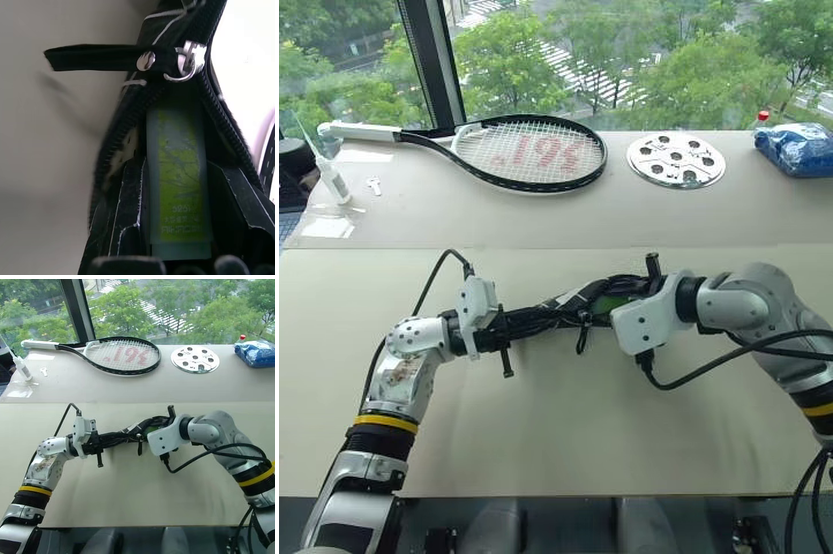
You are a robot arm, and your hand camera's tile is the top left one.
Looking at the highlighter at pixel (178, 179), how wide is it? Roughly is fine. -> 2 centimeters.
Roughly how long would you say the highlighter at pixel (178, 179) is? Roughly is fine. -> 5 centimeters.
From this vantage point, how far off is the highlighter at pixel (178, 179)? Roughly is fine. -> 8 centimeters.
